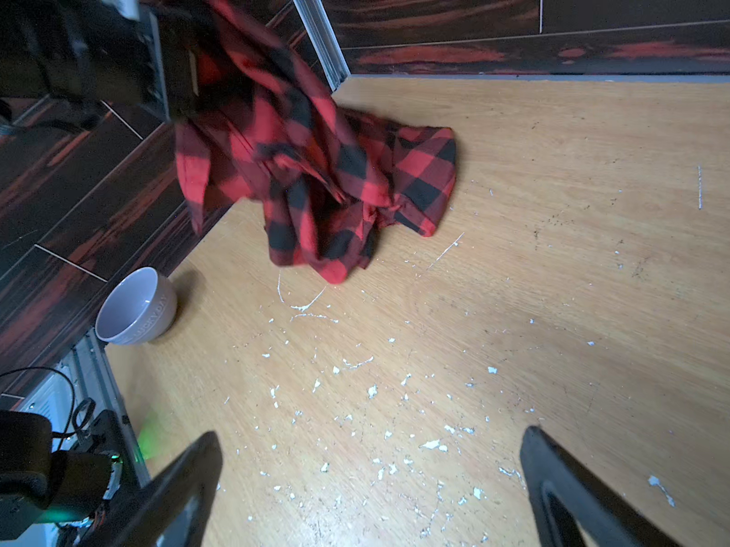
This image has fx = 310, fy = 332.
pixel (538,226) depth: 327 mm
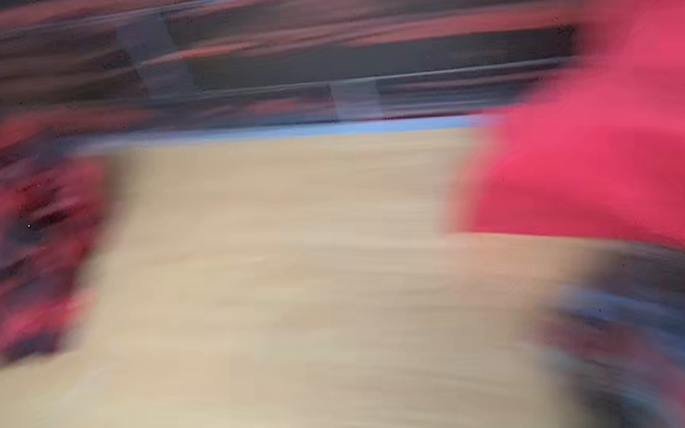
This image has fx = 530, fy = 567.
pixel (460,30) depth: 500 mm
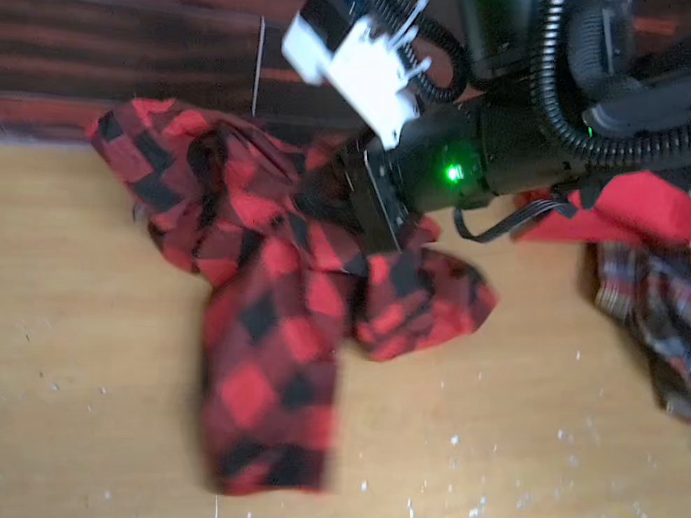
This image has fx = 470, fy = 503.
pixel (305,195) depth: 349 mm
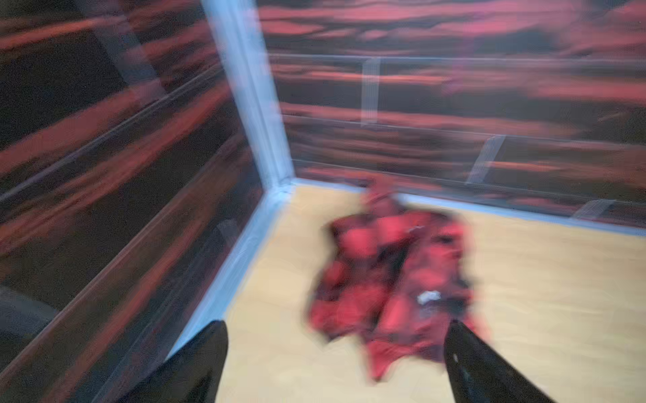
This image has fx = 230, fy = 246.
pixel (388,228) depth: 345 mm
